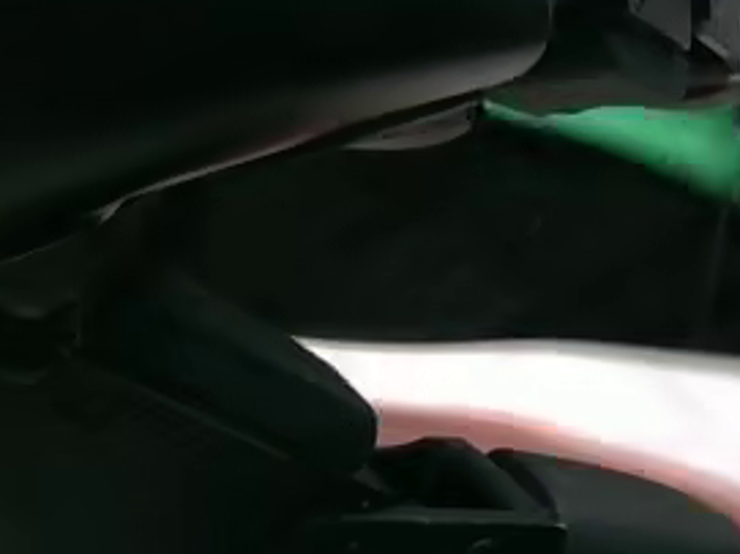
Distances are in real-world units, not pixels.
Operator: How much distance lies between the spot at pixel x=277, y=541 and the spot at pixel x=391, y=290, point to point? Tell me briefly.
Robot: Roughly 86.5 centimeters in a straight line.
Operator: At what distance from the camera does the spot at pixel x=206, y=470 appear? Tell me briefly.
Robot: Estimated at 9.9 centimeters.
Operator: distance from camera to the spot at pixel x=277, y=541? Answer in a sentence.
Robot: That's 10.3 centimeters.
Operator: Check if the spot at pixel x=662, y=77 is closer to camera than the spot at pixel x=664, y=225.
Robot: Yep.
